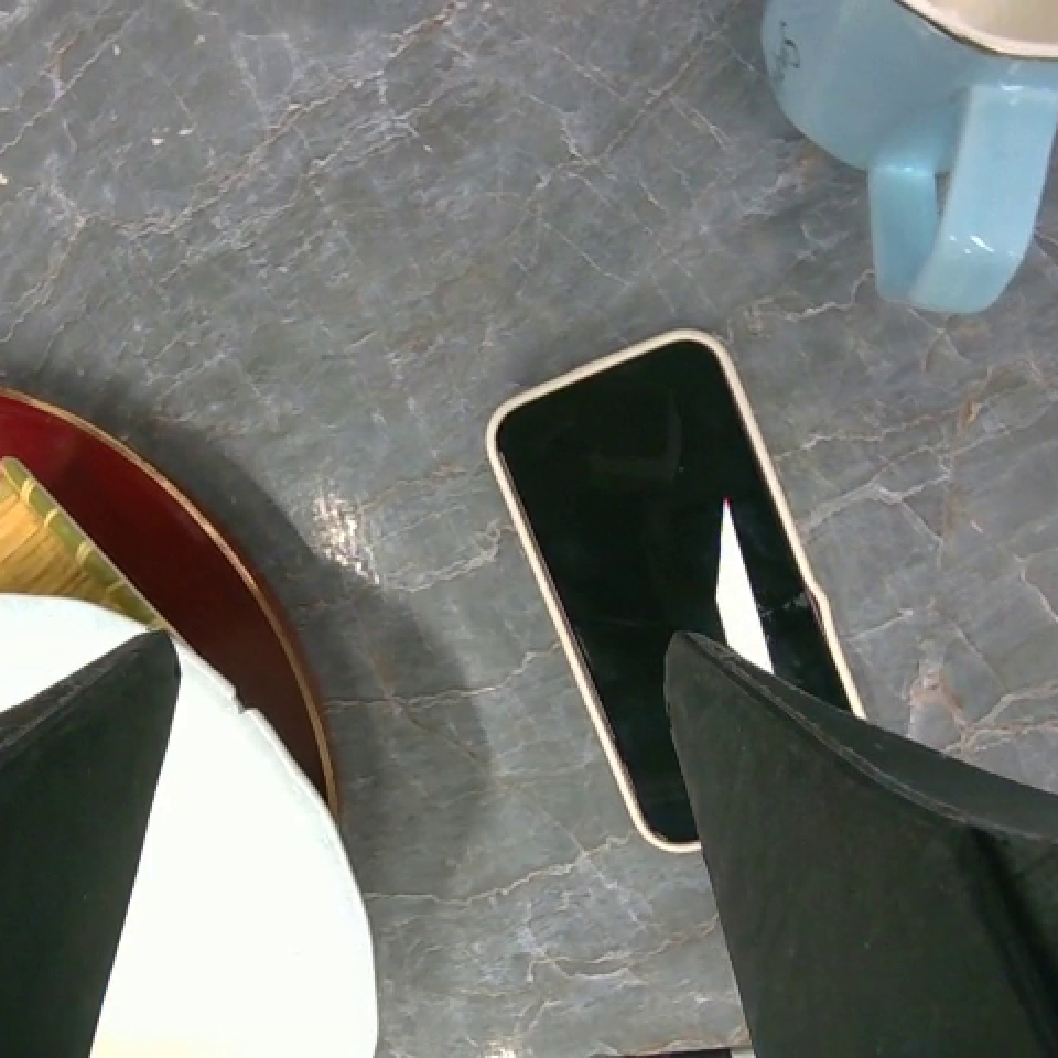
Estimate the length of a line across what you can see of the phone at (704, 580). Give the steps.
Physical size ≈ 7.4 cm
Edges: (561, 637), (799, 543)
Apparent size = √((799 − 561)² + (637 − 543)²) = 256 px
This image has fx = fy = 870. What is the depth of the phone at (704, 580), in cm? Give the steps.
Depth = focal length × physical size / apparent size = 870 × 7.4 / 256 = 25.1 cm
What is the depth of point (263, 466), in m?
0.29
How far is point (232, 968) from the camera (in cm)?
27.8
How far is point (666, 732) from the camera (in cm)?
26.3
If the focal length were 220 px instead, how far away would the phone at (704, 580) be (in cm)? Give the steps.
Depth = focal length × physical size / apparent size = 220 × 7.4 / 256 = 6.4 cm
